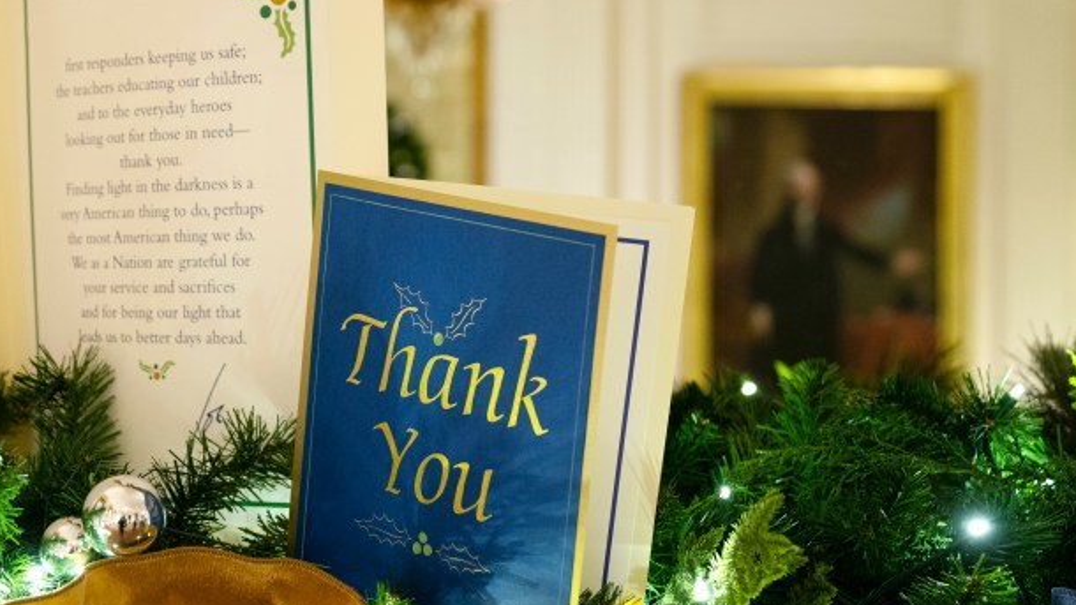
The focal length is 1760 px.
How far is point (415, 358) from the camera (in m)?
0.806
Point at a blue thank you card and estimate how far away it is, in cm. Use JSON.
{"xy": [457, 422], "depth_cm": 79.3}
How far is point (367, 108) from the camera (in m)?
0.889
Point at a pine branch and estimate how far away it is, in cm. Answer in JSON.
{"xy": [66, 433], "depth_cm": 89.9}
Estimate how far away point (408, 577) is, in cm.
80.8
